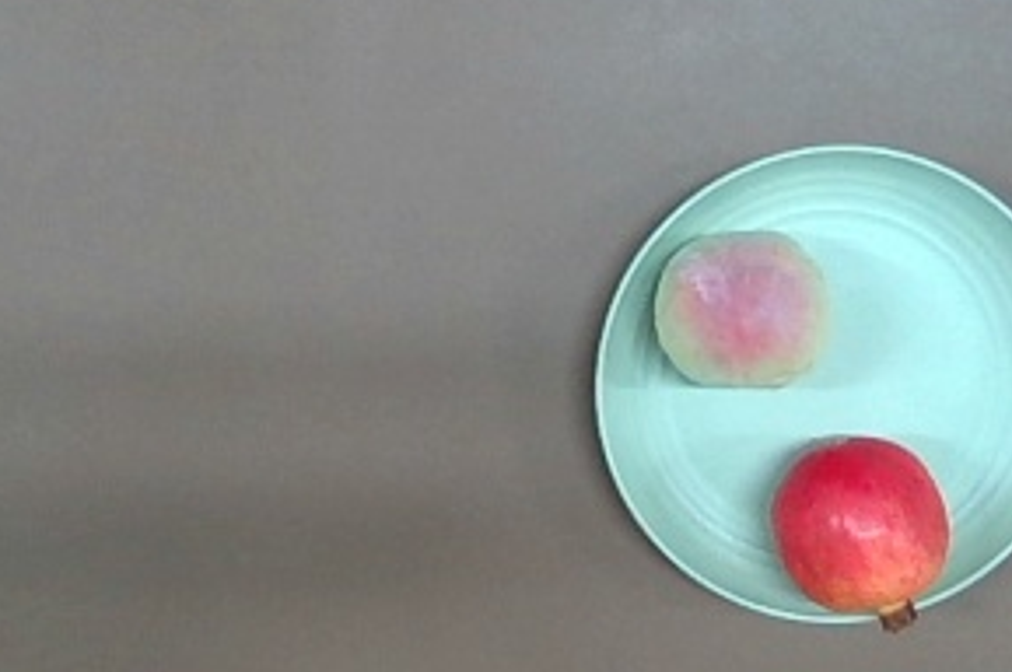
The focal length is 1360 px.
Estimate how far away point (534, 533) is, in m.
0.667
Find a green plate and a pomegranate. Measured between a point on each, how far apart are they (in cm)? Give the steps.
Green plate: at (950, 362), depth: about 64.0 cm
Pomegranate: at (859, 512), depth: about 59.1 cm
Gap in the image plane: about 8.3 cm
Depth gap = 64.0 - 59.1 = 4.9 cm
Total distance = sqrt(gap in the image plane^2 + depth gap^2) = sqrt(8.3^2 + 4.9^2) = 9.6 cm
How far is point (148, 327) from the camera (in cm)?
66.6
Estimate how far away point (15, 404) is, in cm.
67.3
